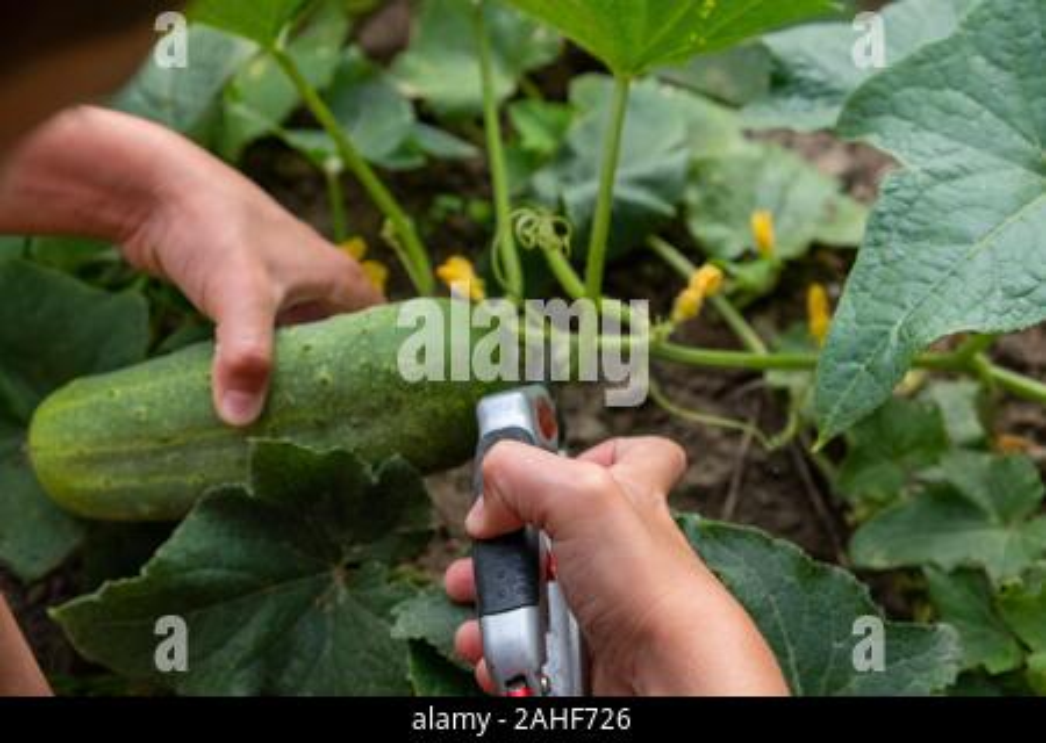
the pruning shears at (524, 570) distance from viewpoint - 105 centimetres.
gripper opening for the green cucumber at (201, 453) - 7 centimetres.
the green cucumber at (201, 453) range from camera - 120 centimetres.
object width the plant stem at (366, 179) - 1 centimetre.
